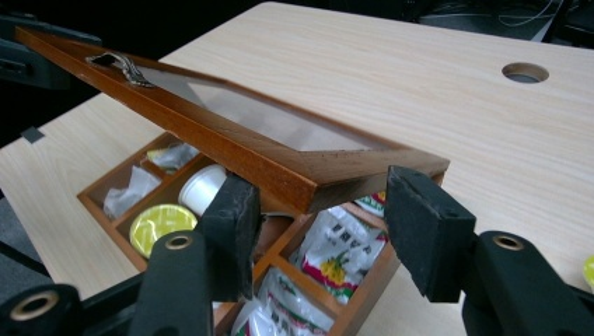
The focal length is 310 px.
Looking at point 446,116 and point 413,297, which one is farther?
point 446,116

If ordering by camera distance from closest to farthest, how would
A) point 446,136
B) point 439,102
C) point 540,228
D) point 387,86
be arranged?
1. point 540,228
2. point 446,136
3. point 439,102
4. point 387,86

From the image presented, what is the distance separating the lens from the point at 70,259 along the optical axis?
0.294m

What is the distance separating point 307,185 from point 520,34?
1985 millimetres

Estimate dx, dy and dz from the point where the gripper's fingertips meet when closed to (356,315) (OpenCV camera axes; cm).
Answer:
(2.7, 8.2, 6.9)

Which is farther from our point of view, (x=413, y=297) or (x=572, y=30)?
(x=572, y=30)

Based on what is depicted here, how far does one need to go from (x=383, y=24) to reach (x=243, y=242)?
55.6 centimetres

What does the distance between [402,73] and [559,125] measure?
0.610ft

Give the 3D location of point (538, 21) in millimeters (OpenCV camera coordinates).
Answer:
(1273, -768, 1590)

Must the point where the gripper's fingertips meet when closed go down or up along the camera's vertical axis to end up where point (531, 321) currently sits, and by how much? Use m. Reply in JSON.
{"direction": "down", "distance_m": 0.017}

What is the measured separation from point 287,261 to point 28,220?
0.316 meters

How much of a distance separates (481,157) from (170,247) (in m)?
0.320

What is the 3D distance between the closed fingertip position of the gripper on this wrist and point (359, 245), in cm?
11.6

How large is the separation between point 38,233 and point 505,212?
461mm

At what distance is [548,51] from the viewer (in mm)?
405

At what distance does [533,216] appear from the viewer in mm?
253

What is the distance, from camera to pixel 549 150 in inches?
11.66

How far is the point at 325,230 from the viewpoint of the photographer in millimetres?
224

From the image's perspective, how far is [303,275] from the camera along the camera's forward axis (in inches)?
7.64

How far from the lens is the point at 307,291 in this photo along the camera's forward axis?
0.188 metres

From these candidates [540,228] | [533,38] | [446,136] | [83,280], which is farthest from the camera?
[533,38]

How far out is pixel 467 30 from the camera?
1648 mm

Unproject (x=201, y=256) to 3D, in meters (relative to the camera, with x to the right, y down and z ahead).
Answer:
(-0.019, 0.018, 0.062)

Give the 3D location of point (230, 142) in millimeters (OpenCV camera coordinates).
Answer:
(-19, -7, 87)

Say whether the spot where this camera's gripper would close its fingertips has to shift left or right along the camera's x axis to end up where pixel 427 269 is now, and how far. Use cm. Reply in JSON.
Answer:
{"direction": "right", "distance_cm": 2.3}

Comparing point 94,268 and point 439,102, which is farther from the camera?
point 439,102

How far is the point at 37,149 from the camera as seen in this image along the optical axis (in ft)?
1.416
